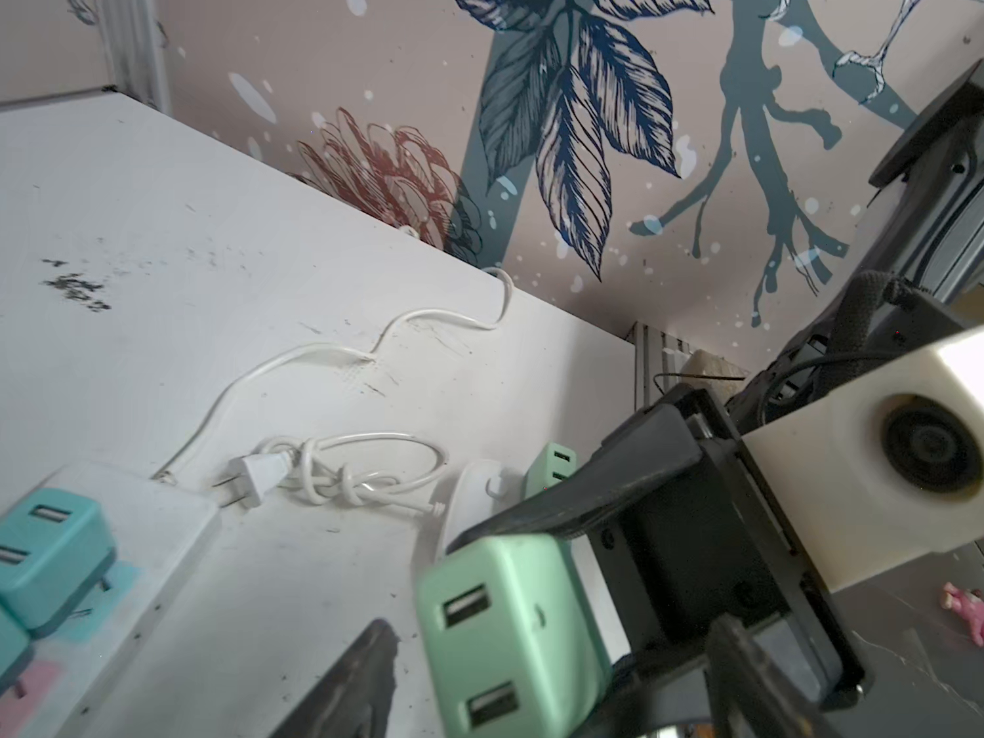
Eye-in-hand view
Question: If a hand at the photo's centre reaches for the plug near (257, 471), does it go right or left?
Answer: Left.

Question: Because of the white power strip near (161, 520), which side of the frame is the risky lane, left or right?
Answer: Left.

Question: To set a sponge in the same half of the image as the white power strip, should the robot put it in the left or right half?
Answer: Left.

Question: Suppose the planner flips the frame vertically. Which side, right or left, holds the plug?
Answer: Left.

